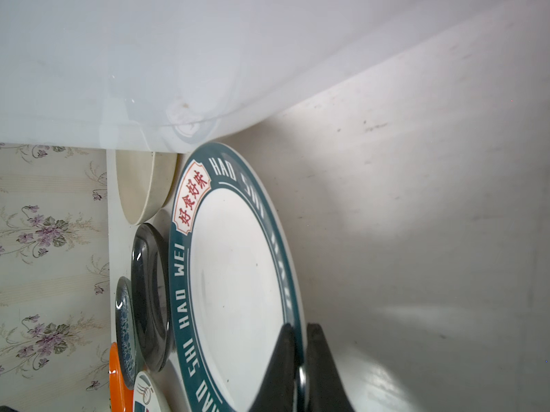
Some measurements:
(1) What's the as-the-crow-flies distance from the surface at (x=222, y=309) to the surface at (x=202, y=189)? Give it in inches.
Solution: 3.2
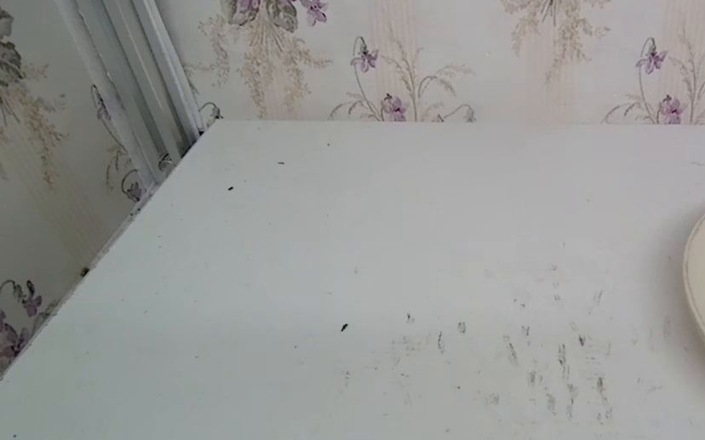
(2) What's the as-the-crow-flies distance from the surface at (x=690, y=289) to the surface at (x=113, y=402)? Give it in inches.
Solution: 11.3
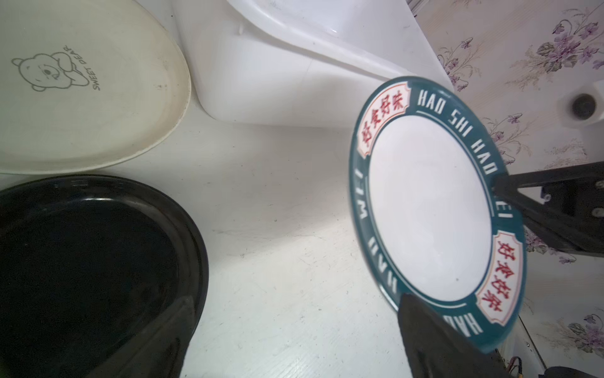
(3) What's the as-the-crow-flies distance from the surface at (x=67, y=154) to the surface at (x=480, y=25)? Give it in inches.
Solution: 31.4
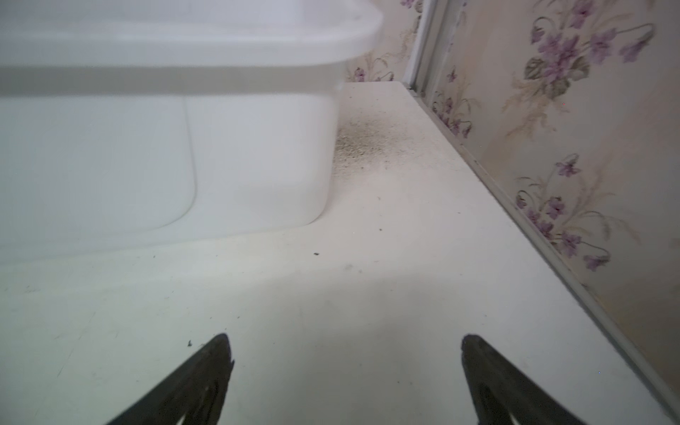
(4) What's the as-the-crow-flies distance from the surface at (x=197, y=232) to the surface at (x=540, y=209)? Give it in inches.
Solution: 14.7
